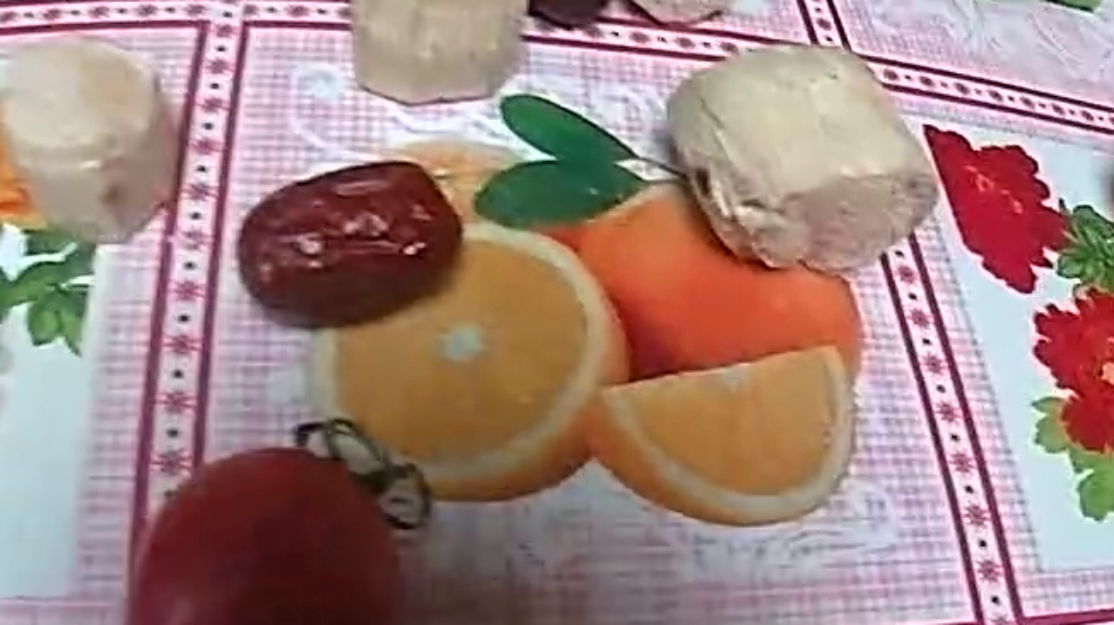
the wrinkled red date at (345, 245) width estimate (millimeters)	21
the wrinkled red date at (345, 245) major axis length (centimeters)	3.1
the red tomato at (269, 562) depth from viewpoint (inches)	4.2
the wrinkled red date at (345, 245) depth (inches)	5.4
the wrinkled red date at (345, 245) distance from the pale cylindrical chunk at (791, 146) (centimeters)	6.6
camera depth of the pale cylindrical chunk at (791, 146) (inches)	5.8
